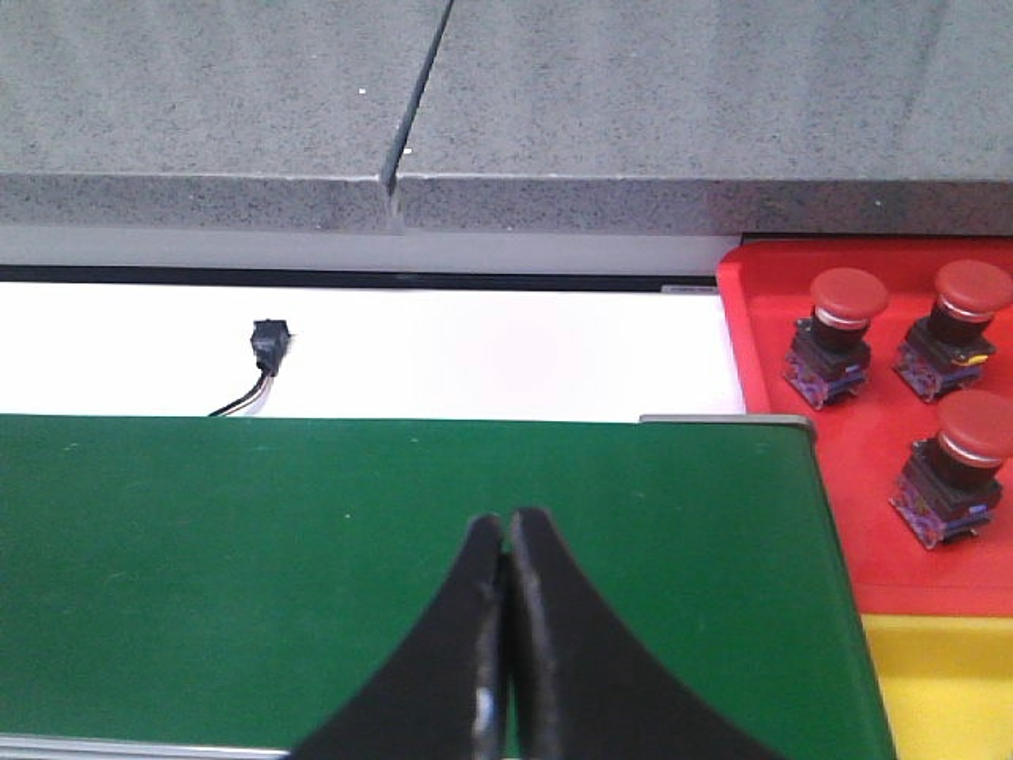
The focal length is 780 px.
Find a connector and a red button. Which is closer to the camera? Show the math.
Connector: at (269, 339), depth ≈ 48.9 cm
Red button: at (849, 293), depth ≈ 40.1 cm
Compare the depths: 40.1 < 48.9
Answer: red button
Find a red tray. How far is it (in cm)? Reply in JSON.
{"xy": [866, 434], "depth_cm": 43.1}
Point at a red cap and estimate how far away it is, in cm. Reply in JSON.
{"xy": [975, 285], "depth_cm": 40.1}
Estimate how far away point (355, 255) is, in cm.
53.4
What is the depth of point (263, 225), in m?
0.499
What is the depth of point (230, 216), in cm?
49.6
